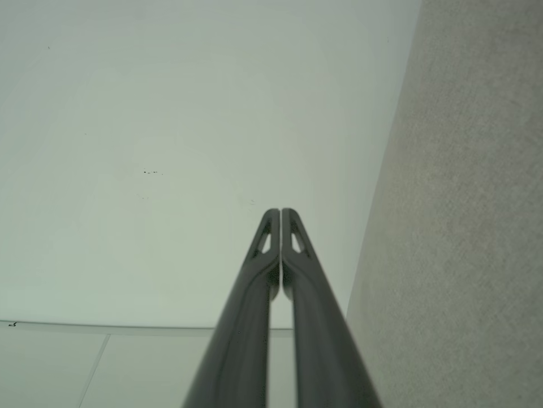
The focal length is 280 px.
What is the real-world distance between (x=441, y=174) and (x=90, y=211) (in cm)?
86.3

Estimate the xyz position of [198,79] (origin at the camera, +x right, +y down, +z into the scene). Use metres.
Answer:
(-0.150, -0.256, 0.564)

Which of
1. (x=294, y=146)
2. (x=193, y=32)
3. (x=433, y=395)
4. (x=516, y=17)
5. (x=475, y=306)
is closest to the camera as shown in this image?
(x=516, y=17)

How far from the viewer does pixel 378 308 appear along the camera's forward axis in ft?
1.30

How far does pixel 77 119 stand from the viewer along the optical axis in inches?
24.81

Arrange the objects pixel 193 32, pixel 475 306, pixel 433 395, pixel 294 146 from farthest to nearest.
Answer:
pixel 294 146 > pixel 193 32 > pixel 433 395 > pixel 475 306

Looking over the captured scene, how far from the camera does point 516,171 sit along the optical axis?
159mm

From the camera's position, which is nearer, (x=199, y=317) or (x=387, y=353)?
(x=387, y=353)

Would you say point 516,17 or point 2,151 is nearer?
point 516,17

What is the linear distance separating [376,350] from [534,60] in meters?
0.39

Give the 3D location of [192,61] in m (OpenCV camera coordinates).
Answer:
(-0.157, -0.284, 0.544)

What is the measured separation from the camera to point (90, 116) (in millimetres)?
623

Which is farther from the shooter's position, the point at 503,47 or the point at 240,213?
the point at 240,213

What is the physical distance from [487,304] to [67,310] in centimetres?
136.0

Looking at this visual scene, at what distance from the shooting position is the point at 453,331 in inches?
8.64

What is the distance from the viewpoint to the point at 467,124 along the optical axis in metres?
0.20

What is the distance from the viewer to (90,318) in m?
1.11

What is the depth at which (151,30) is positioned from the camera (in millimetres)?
516

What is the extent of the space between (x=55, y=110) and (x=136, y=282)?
59.2 cm

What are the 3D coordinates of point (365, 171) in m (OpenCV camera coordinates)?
(0.227, -0.078, 0.659)

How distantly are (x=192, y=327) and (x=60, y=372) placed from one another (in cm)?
42.5

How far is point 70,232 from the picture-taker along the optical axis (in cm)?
83.9

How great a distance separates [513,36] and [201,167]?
2.026 ft
